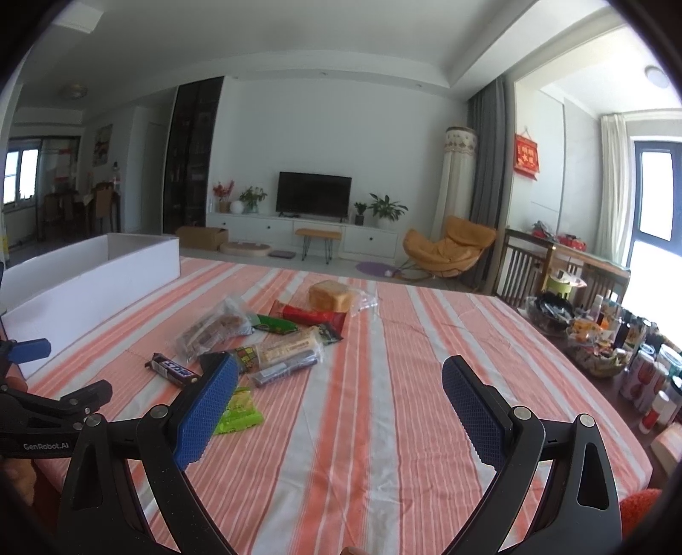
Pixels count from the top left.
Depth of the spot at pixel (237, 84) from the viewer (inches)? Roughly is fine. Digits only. 102
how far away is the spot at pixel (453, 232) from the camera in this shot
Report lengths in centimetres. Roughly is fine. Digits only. 244
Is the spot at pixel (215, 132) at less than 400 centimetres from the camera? yep
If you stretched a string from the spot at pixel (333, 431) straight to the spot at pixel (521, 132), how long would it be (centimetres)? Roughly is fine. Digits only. 282
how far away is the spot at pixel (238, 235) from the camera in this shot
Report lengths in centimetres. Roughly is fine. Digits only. 301
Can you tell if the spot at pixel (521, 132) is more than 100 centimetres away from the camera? yep
